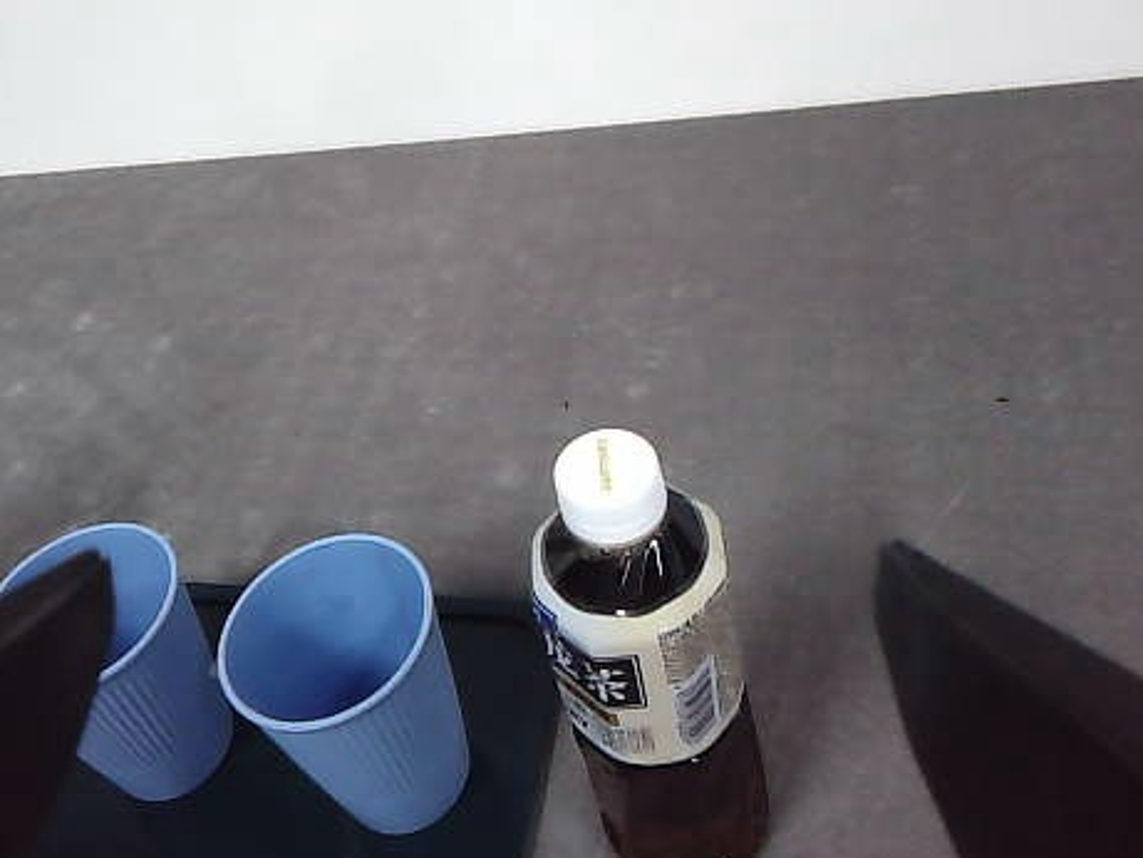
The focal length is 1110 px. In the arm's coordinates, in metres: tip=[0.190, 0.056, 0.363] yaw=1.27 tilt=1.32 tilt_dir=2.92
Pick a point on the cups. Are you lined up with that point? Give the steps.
Cups: at (130, 693)
Going straight down, the gripper lands: below the image
Gap right in the image ≈ -0.211 m
Gap up in the image ≈ 0.182 m
Image right, in the arm's axes = (cos(yaw), sin(yaw)) = (cos(1.27), sin(1.27)) = (0.296, 0.955)
Image up, in the arm's axes = (-sin(yaw), cos(yaw)) = (-0.955, 0.296)
Move = gap right × image right + gap up × image up = -0.211 × (0.296, 0.955) + 0.182 × (-0.955, 0.296) = (-0.236, -0.148) m
Target = tip + move = (0.190, 0.056) + (-0.236, -0.148) = (-0.046, -0.092) m
Length of the move = √((-0.236)² + (-0.148)²) = 0.279 m
Lined up (within 0.02 m)? 0.279 ≥ 0.02, so no
